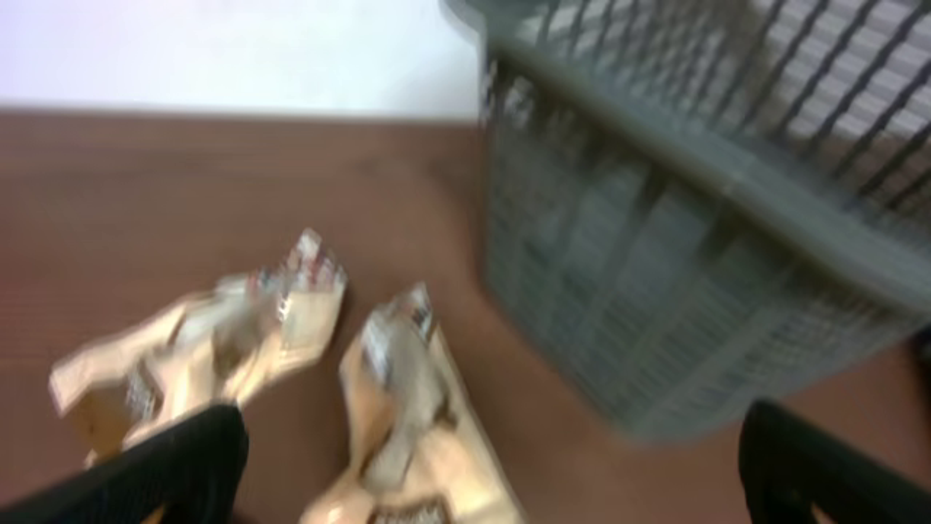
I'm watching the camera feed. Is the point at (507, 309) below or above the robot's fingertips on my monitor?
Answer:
above
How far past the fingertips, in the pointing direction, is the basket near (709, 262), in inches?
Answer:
4.4
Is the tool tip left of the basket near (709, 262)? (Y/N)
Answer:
Y
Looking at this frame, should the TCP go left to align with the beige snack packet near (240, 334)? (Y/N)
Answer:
Y
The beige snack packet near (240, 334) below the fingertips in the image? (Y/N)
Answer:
N
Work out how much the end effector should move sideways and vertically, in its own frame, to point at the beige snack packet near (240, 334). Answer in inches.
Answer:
left: 7.0 / down: 5.5
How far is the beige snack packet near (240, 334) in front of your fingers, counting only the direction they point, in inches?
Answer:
9.2
